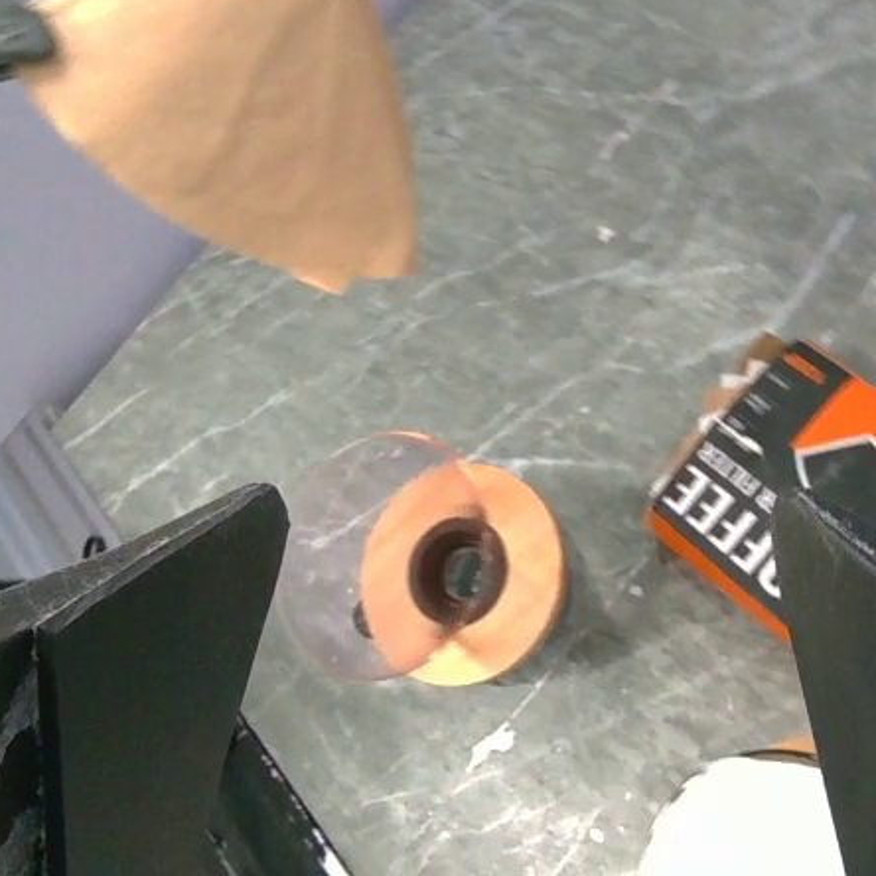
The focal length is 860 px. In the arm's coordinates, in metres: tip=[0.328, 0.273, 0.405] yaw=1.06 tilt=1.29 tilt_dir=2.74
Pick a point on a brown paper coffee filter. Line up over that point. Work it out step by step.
Brown paper coffee filter: pixel (216, 85)
Where the gripper would land: (800, 679)
Error right in the image ≈ -0.115 m
Error up in the image ≈ 0.150 m
Image right, in the arm's axes = (cos(yaw), sin(yaw)) = (cos(1.06), sin(1.06)) = (0.489, 0.872)
Image up, in the arm's axes = (-sin(yaw), cos(yaw)) = (-0.872, 0.489)
Move = error right × image right + error up × image up = -0.115 × (0.489, 0.872) + 0.150 × (-0.872, 0.489) = (-0.187, -0.027) m
Goal = tip + move = (0.328, 0.273) + (-0.187, -0.027) = (0.141, 0.246) m
Length of the move = √((-0.187)² + (-0.027)²) = 0.189 m
Lined up already (within 0.02 m)? 0.189 ≥ 0.02, so no
